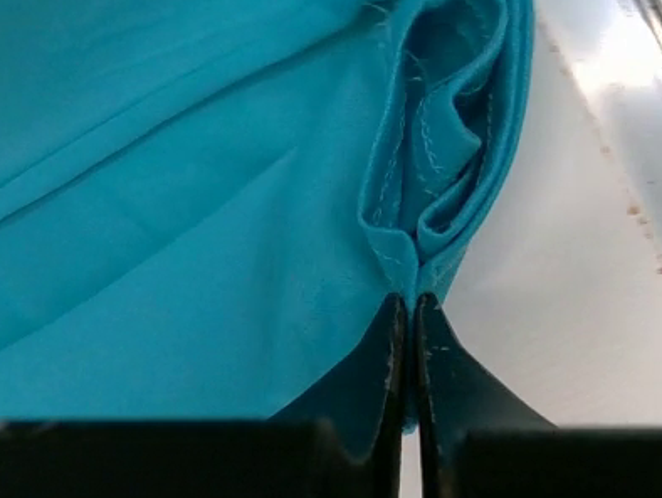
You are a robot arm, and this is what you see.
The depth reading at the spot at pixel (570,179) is 16.3 cm.
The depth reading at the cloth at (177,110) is 19.1 cm.
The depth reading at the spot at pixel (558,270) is 17.1 cm.
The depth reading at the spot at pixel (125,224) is 21.0 cm.
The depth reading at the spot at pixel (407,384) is 9.5 cm.
